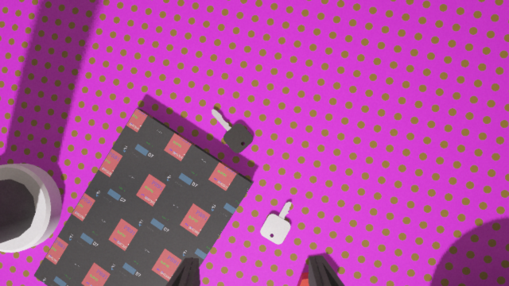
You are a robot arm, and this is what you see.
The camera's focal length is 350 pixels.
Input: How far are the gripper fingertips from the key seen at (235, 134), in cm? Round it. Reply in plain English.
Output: My estimate: 24cm.
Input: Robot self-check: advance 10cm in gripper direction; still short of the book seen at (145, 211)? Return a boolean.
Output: True
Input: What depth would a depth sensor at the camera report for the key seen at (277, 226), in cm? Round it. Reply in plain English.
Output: Maybe 34cm.
